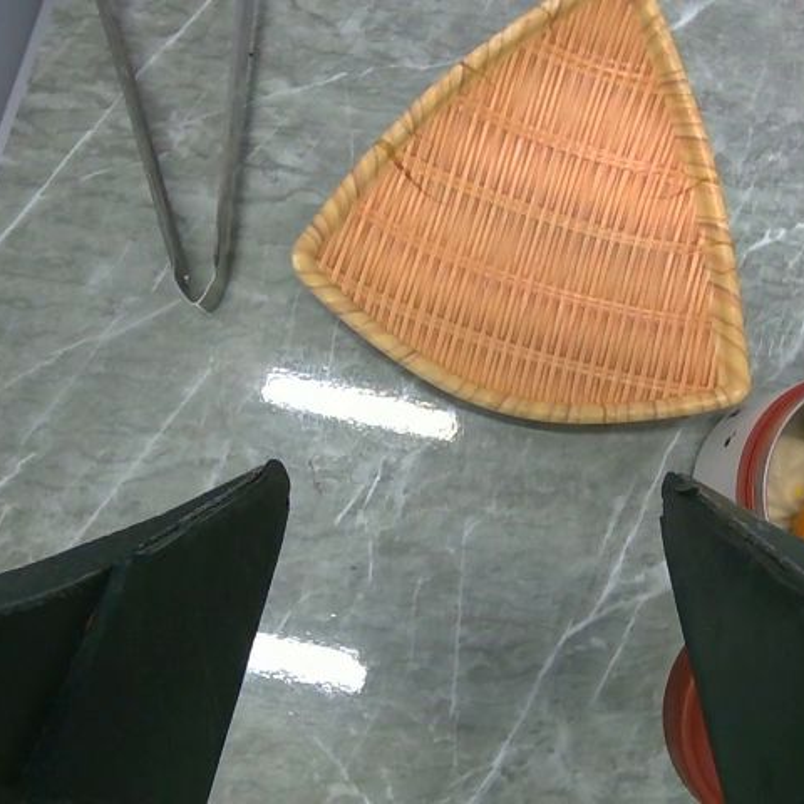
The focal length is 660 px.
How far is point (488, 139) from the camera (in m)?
0.343
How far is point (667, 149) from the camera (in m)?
0.347
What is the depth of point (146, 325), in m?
0.336
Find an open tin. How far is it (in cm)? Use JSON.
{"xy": [739, 456], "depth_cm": 30.1}
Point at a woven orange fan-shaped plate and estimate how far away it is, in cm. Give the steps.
Position in the image: (535, 235)
Opposite edges: (295, 269), (720, 188)
Apparent span = √((720 - 295)² + (269 - 188)²) = 433 px
Actual span ≈ 21.8 cm
Depth = focal length × actual span / apparent span = 660 × 21.8 / 433 = 33.2 cm
